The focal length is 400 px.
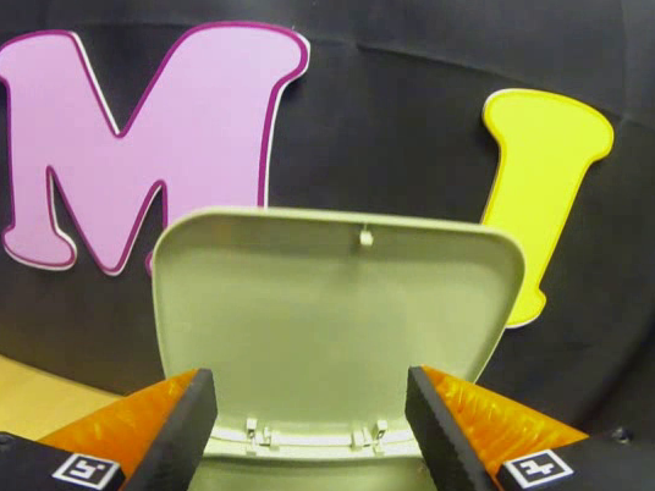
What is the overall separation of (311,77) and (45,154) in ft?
0.975

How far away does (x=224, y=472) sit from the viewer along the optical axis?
23.8cm

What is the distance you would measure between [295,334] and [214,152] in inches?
9.05

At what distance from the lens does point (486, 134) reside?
0.338 m

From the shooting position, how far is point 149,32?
0.291m

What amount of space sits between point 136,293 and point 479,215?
39.3 cm

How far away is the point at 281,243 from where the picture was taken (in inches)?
6.69

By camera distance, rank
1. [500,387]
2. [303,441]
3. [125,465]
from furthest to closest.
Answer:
[500,387] > [303,441] > [125,465]

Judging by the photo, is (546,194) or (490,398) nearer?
(490,398)

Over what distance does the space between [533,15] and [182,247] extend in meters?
0.397

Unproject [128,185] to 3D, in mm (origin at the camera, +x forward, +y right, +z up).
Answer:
(354, -200, 65)

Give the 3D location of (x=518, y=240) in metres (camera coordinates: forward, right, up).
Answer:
(0.384, 0.204, 0.002)

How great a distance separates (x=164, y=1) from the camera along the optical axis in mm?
280

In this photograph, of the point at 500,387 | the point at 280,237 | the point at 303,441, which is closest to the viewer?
the point at 280,237

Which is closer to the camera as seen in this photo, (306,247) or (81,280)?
(306,247)

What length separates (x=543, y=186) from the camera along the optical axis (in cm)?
35.5

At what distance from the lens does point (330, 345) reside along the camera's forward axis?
200mm

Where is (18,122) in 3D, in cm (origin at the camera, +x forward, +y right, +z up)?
(31.1, -34.0, 14.3)

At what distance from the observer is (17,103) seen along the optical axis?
0.300 m

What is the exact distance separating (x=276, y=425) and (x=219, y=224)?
0.534 ft

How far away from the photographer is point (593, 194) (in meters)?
0.363

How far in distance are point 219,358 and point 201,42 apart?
0.302 meters

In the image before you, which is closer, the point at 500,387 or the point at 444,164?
the point at 444,164
